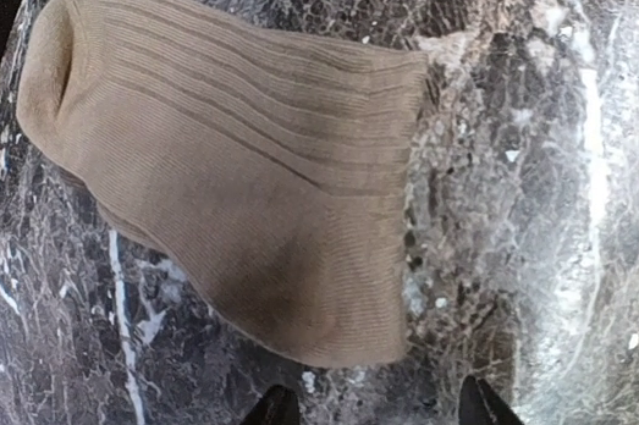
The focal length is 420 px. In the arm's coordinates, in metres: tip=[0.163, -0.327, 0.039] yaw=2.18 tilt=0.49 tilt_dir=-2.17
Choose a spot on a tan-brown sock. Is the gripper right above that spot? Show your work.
Tan-brown sock: at (233, 166)
Where the gripper would land: (392, 362)
Error right in the picture ≈ -0.047 m
Error up in the picture ≈ 0.058 m
Picture right, in the arm's axes = (cos(yaw), sin(yaw)) = (cos(2.18), sin(2.18)) = (-0.572, 0.820)
Picture up, in the arm's axes = (-sin(yaw), cos(yaw)) = (-0.820, -0.572)
Move = error right × picture right + error up × picture up = -0.047 × (-0.572, 0.820) + 0.058 × (-0.820, -0.572) = (-0.021, -0.072) m
Goal = tip + move = (0.163, -0.327) + (-0.021, -0.072) = (0.142, -0.399) m
Length of the move = √((-0.021)² + (-0.072)²) = 0.075 m
Lined up (within 0.02 m)? 0.075 ≥ 0.02, so no
